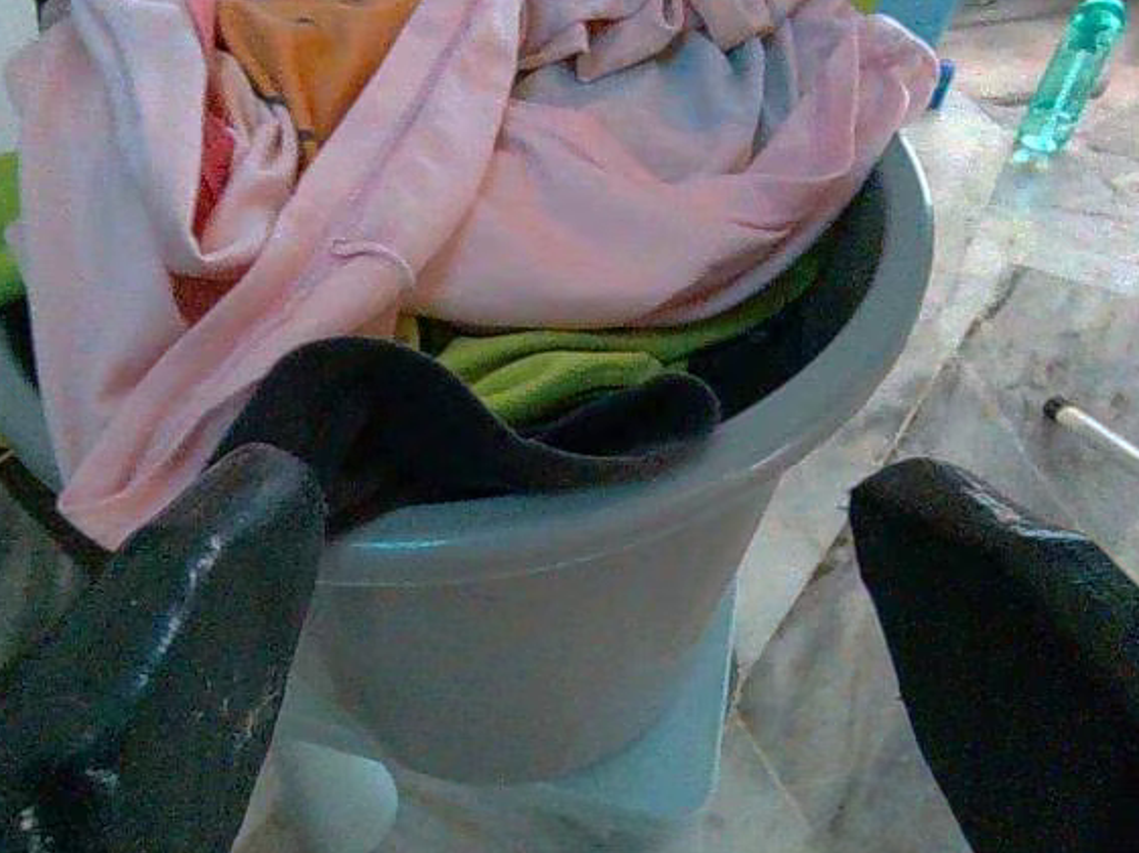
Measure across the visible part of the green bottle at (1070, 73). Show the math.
True span ≈ 6.7 cm
Edge pixels: (1049, 63), (1094, 85)
Span in the image = √((1094 − 1049)² + (85 − 63)²) = 50 px
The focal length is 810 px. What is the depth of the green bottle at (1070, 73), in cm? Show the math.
Depth = focal length × true span ÷ span in the image = 810 × 6.7 ÷ 50 = 108.5 cm
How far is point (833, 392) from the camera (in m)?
0.190
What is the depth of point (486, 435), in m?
0.159
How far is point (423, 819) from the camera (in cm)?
66.5
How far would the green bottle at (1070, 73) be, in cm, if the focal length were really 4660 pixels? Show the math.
Depth = focal length × true span ÷ span in the image = 4660 × 6.7 ÷ 50 = 624.4 cm
